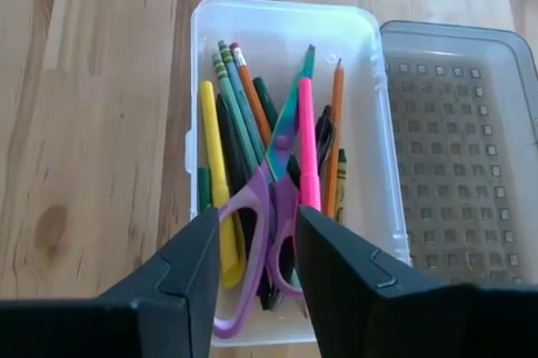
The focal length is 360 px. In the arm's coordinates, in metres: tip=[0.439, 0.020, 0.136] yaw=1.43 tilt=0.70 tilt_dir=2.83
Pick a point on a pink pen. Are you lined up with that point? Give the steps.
Pink pen: pixel (309, 137)
Spot straight below the gripper: (208, 251)
Offset right in the picture ~ 0.061 m
Offset up in the picture ~ 0.069 m
Picture right, in the arm's axes = (cos(yaw), sin(yaw)) = (cos(1.43), sin(1.43)) = (0.140, 0.990)
Picture up, in the arm's axes = (-sin(yaw), cos(yaw)) = (-0.990, 0.140)
Move = offset right * picture right + offset up * picture up = 0.061 * (0.140, 0.990) + 0.069 * (-0.990, 0.140) = (-0.060, 0.070) m
New position = tip + move = (0.439, 0.020) + (-0.060, 0.070) = (0.379, 0.090) m
Distance to move = sqrt((-0.060)**2 + 0.070**2) = 0.092 m
Lined up (within 0.02 m)? 0.092 >= 0.02, so no
